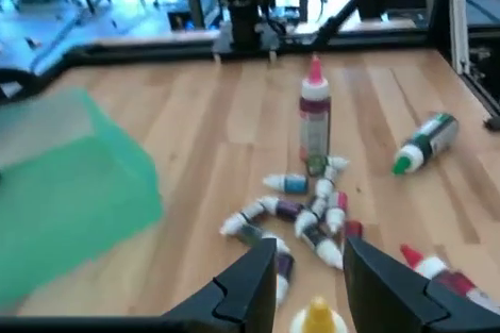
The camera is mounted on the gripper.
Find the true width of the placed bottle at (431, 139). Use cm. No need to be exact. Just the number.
3
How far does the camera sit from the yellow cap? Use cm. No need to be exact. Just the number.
15
